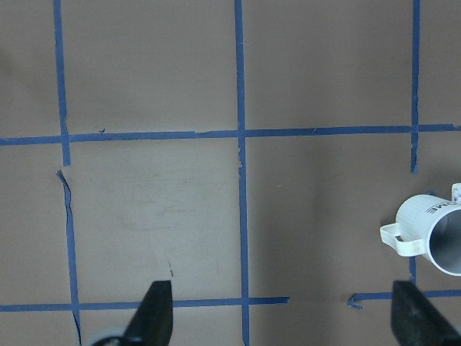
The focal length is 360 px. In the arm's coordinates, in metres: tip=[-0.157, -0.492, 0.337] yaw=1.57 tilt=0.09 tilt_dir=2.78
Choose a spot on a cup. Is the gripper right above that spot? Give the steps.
Cup: at (454, 234)
Going straight down, the gripper lands at: (254, 194)
Gap right in the picture ≈ 0.269 m
Gap up in the picture ≈ -0.060 m
Picture right, in the arm's axes = (cos(yaw), sin(yaw)) = (cos(1.57), sin(1.57)) = (0.001, 1.000)
Picture up, in the arm's axes = (-sin(yaw), cos(yaw)) = (-1.000, 0.001)
Move = gap right * picture right + gap up * picture up = 0.269 * (0.001, 1.000) + (-0.060) * (-1.000, 0.001) = (0.060, 0.269) m
New position = tip + move = (-0.157, -0.492) + (0.060, 0.269) = (-0.097, -0.223) m
Length of the move = sqrt(0.060^2 + 0.269^2) = 0.276 m
Lined up (within 0.02 m)? 0.276 >= 0.02, so no
